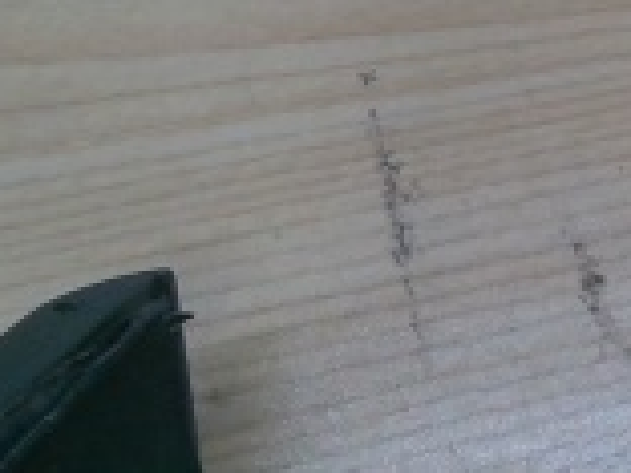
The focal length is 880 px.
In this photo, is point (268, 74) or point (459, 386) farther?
point (268, 74)

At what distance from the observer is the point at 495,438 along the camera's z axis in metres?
0.094

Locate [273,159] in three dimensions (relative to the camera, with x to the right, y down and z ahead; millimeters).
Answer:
(-5, -10, 116)

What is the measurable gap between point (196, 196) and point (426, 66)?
34 millimetres

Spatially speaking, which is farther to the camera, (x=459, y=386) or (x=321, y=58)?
(x=321, y=58)

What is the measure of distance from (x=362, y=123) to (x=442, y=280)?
0.082 feet

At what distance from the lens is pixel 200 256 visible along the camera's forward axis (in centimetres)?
11.2

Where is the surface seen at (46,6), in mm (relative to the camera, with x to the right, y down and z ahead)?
(-36, -32, 136)

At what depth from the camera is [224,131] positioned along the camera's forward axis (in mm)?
120

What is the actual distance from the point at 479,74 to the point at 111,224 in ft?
0.163

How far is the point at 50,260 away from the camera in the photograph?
116mm

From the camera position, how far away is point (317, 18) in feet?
0.410

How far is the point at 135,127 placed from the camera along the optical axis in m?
0.123

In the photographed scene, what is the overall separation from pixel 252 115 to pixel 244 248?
20 millimetres

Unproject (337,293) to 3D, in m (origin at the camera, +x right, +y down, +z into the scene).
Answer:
(0.003, 0.007, 0.106)

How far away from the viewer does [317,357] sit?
102mm

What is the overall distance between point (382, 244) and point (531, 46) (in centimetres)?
3.5

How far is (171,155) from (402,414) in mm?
46

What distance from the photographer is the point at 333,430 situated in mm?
98

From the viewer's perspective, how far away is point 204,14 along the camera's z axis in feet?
0.424
